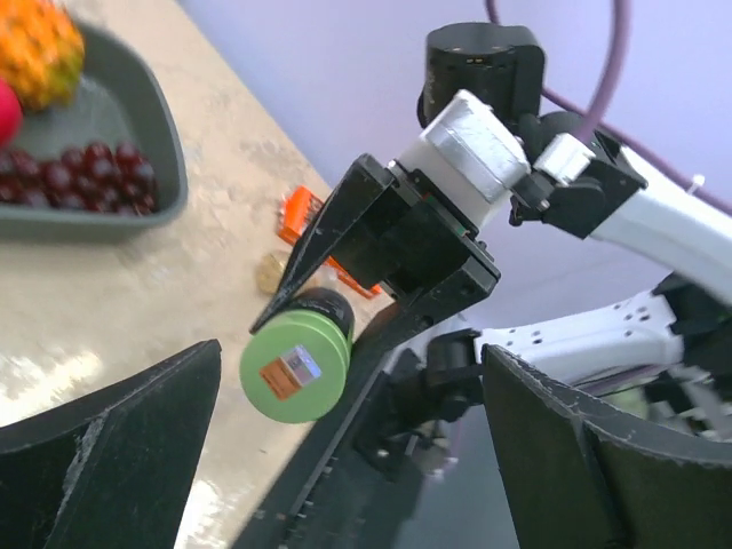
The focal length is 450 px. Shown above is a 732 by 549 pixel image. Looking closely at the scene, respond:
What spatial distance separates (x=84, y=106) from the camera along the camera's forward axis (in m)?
0.48

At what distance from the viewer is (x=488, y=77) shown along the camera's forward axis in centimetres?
25.6

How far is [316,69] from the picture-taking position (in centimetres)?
73.5

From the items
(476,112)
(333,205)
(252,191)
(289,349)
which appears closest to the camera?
(476,112)

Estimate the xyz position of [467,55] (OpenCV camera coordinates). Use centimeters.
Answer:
(5.2, -12.4, 24.7)

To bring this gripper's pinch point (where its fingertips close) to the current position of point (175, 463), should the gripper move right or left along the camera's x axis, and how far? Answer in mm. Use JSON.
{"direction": "left", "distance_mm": 42}

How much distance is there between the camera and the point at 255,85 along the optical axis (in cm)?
78.3

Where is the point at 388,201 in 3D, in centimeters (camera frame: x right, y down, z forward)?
(0.9, -4.4, 25.7)

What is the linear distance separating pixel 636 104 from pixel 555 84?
111 mm

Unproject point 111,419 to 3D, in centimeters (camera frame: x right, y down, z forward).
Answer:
(-5.0, 2.7, 8.4)

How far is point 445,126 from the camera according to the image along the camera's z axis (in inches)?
7.35

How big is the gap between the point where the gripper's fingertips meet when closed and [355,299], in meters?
0.51

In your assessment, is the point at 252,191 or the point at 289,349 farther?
the point at 252,191

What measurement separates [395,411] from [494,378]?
459mm

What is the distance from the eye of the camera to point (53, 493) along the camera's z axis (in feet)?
0.23

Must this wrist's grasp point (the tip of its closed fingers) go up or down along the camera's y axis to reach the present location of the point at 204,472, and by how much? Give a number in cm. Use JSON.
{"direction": "down", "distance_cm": 14.5}

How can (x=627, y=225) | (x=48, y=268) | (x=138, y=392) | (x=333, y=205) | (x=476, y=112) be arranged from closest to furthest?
(x=138, y=392) < (x=476, y=112) < (x=333, y=205) < (x=627, y=225) < (x=48, y=268)

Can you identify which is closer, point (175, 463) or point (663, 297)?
point (175, 463)

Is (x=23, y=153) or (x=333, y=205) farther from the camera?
(x=23, y=153)

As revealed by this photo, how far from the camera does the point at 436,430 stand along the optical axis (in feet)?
1.93

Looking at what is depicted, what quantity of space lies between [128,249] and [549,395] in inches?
17.61

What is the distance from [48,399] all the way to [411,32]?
0.64m

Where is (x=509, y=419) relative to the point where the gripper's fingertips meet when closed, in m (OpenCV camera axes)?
(0.044, 0.012, -0.033)

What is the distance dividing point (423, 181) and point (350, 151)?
0.56 meters

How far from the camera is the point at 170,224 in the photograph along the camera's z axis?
49.1 cm

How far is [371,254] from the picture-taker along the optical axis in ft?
0.93

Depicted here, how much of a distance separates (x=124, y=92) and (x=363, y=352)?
451mm
